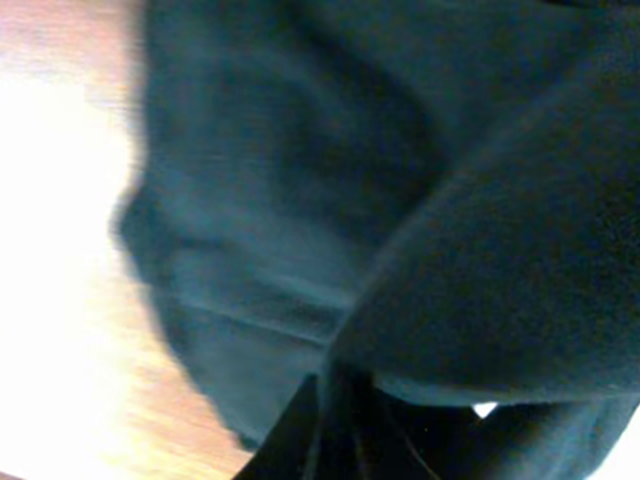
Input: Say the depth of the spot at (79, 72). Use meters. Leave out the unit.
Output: 0.191
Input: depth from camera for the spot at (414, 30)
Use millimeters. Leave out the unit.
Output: 151
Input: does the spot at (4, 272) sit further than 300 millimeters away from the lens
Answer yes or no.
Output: no
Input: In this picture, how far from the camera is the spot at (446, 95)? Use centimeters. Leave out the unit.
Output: 15.8
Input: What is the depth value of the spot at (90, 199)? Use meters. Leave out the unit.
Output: 0.211
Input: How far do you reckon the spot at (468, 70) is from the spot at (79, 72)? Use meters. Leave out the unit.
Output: 0.163
